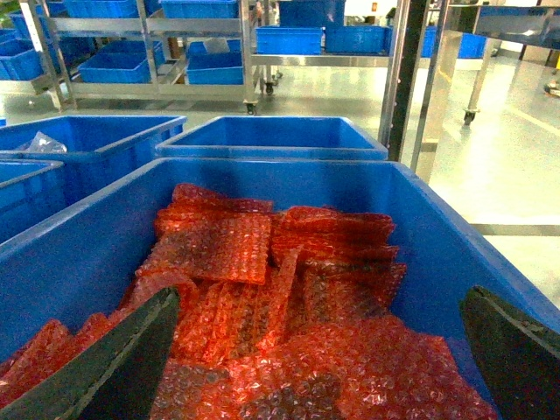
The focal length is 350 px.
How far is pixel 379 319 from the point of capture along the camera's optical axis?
27.3 centimetres

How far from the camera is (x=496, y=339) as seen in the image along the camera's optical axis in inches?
3.40

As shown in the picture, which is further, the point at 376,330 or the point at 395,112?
the point at 395,112

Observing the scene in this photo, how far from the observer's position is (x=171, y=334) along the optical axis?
97 mm

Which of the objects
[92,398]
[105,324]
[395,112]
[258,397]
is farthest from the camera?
[395,112]

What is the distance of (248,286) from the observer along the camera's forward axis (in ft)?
1.14

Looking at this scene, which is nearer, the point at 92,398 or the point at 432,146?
the point at 92,398

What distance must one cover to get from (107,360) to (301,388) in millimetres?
178

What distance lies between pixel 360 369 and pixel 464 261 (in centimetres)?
11.3

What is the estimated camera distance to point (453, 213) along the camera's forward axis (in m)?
0.32

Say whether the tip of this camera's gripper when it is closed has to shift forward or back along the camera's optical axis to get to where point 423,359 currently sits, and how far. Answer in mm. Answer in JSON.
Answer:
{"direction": "forward", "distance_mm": 131}

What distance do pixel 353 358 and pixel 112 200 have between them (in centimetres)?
27.7

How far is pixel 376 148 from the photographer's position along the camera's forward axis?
0.55 metres

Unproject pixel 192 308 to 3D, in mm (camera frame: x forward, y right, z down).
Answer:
(303, -80, 78)

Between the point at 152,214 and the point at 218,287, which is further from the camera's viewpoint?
the point at 152,214

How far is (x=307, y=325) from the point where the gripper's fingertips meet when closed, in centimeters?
22.5

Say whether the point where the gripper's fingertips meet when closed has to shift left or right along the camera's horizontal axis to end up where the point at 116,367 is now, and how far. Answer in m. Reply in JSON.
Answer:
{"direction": "left", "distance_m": 0.042}

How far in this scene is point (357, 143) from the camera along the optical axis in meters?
0.70

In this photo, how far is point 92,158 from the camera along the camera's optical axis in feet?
1.74

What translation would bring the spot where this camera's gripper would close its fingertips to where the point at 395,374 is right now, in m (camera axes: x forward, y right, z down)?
(0.119, 0.060, 0.076)

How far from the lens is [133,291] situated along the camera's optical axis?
0.39 meters

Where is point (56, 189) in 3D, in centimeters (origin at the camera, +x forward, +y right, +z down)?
(50.0, -32.6, -4.0)

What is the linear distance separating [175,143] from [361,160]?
301 mm

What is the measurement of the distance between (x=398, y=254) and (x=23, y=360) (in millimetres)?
359

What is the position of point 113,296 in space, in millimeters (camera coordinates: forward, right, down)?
(353, -173, 79)

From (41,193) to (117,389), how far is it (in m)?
0.50

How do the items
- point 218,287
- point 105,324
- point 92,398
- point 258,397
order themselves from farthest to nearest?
point 218,287 > point 105,324 > point 258,397 > point 92,398
